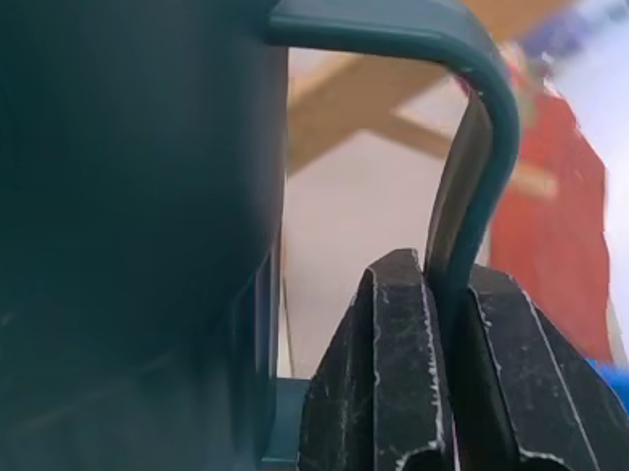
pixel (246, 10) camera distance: 6.6 centimeters.
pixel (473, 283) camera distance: 7.8 centimeters.
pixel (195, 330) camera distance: 8.1 centimeters.
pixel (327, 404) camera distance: 6.5 centimeters.
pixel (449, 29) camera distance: 6.6 centimeters.
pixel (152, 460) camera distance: 8.7 centimeters.
